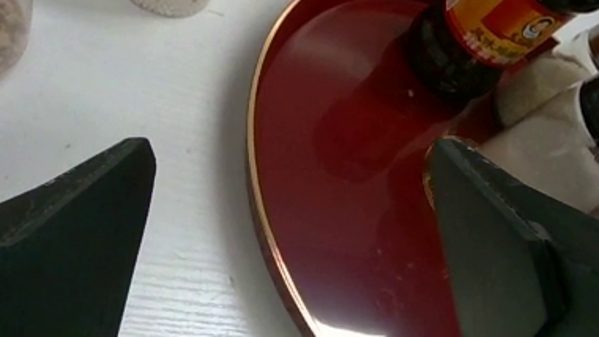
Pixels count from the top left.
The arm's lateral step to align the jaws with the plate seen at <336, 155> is 0.020 metres to the right.
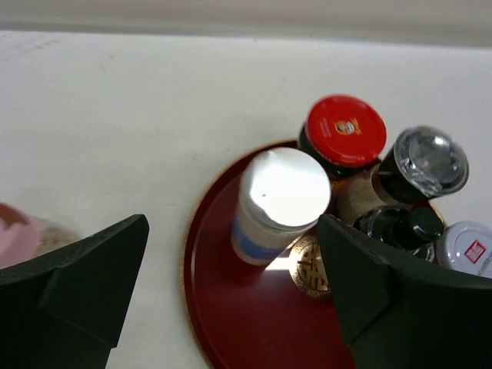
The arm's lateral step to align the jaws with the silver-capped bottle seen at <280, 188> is 0.031 metres to the right.
